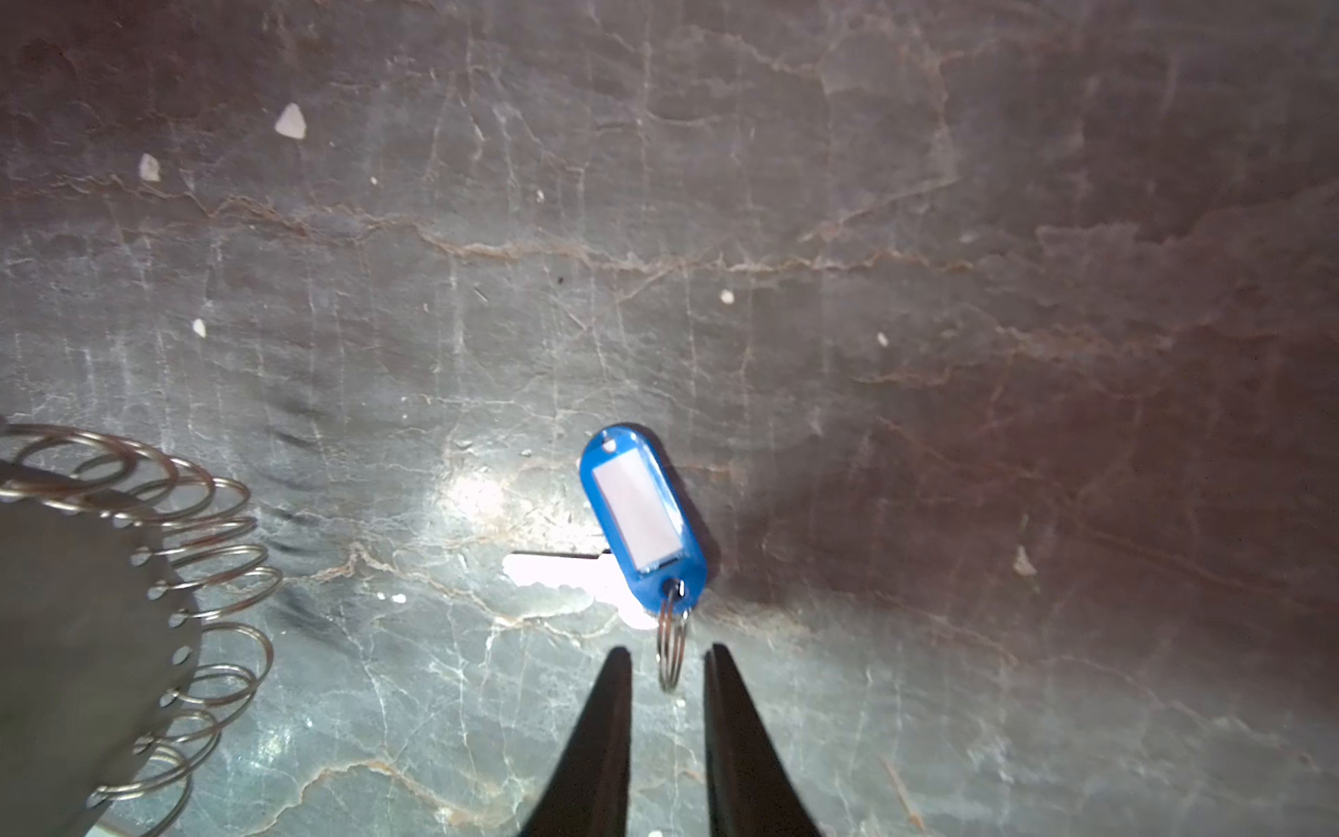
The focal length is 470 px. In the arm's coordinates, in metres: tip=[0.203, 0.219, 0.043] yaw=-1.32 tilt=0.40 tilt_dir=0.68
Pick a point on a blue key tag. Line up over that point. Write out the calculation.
Blue key tag: at (642, 499)
Where the gripper would land: (683, 604)
Offset right in the picture ≈ -0.012 m
Offset up in the picture ≈ 0.026 m
Picture right, in the arm's axes = (cos(yaw), sin(yaw)) = (cos(-1.32), sin(-1.32)) = (0.248, -0.969)
Picture up, in the arm's axes = (-sin(yaw), cos(yaw)) = (0.969, 0.248)
Move = offset right × picture right + offset up × picture up = -0.012 × (0.248, -0.969) + 0.026 × (0.969, 0.248) = (0.022, 0.018) m
New position = tip + move = (0.203, 0.219) + (0.022, 0.018) = (0.225, 0.237) m
Length of the move = √(0.022² + 0.018²) = 0.028 m
Lined up to begin with (within 0.02 m)? 0.028 ≥ 0.02, so no
